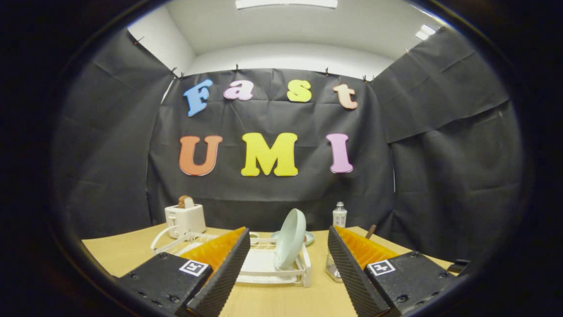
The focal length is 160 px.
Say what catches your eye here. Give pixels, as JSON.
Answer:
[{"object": "table", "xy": [266, 310]}]

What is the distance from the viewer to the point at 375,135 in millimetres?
1011

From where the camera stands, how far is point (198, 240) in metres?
0.521

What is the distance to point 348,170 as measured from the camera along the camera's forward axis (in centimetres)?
98.2

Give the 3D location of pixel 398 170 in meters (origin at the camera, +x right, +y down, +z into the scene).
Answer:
(0.811, 0.082, 0.880)

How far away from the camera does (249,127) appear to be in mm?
1034

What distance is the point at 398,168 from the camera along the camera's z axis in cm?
88.1

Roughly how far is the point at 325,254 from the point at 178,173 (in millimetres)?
1018

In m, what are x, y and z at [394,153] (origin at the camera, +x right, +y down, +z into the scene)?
(0.810, -0.050, 0.930)

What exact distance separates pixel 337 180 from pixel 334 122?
47.2 centimetres

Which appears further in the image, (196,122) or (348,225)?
(196,122)

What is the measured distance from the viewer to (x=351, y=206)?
922 millimetres

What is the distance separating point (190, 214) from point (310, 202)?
685 millimetres

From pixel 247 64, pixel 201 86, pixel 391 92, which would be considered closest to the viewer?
pixel 391 92

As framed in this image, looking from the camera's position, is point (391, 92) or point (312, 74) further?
point (312, 74)

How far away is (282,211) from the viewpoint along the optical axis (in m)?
0.913

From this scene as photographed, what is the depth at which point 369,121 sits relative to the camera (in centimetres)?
105.0

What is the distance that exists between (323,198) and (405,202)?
0.583 meters
